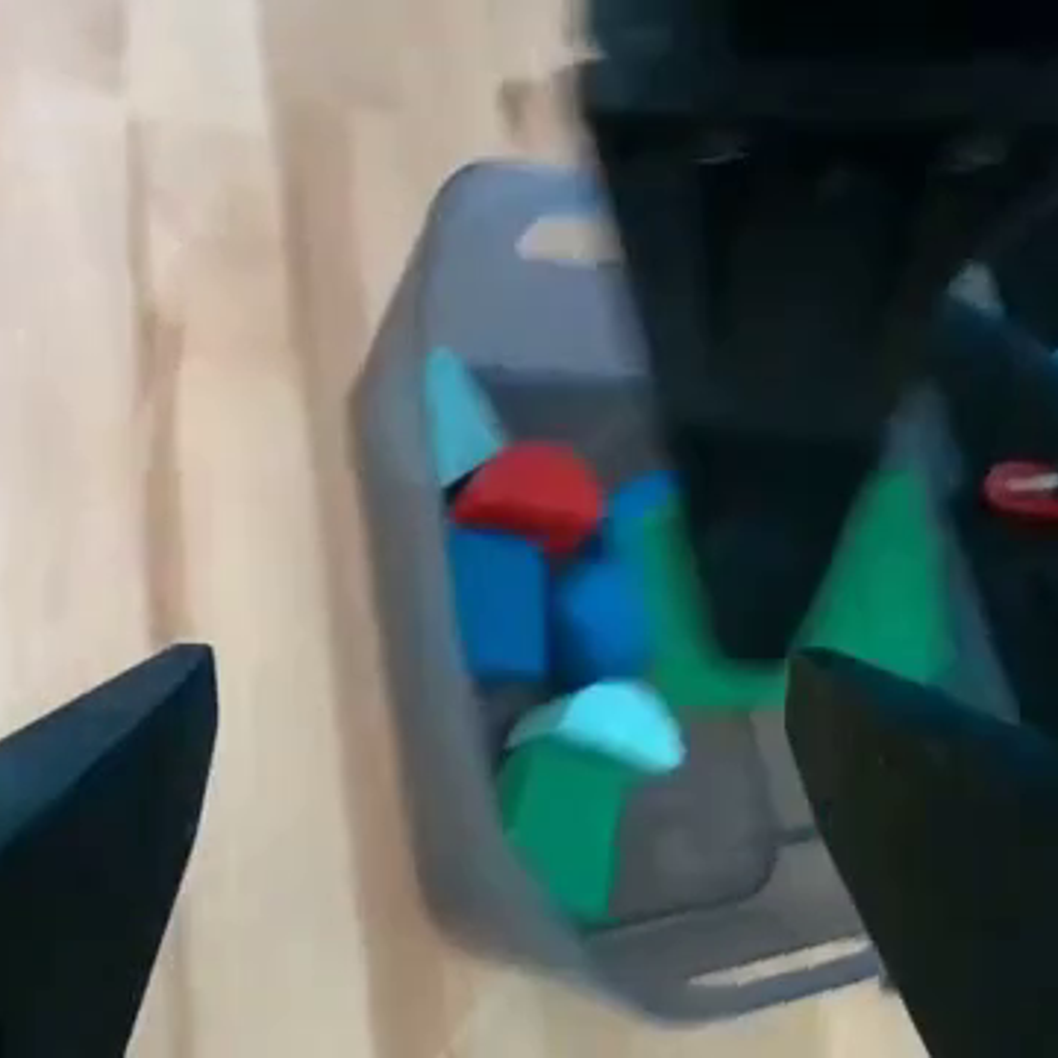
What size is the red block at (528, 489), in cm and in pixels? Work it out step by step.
Physical size ≈ 3.9 cm
Edges: (475, 470), (605, 518)
Apparent size = √((605 − 475)² + (518 − 470)²) = 139 px
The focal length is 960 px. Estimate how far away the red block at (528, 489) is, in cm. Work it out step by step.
Depth = focal length × physical size ÷ apparent size = 960 × 3.9 ÷ 139 = 26.9 cm
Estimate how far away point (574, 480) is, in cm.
27.0
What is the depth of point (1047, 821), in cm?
6.8
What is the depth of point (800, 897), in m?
0.289
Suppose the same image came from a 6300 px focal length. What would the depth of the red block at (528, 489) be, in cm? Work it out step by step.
Depth = focal length × physical size ÷ apparent size = 6300 × 3.9 ÷ 139 = 176.8 cm
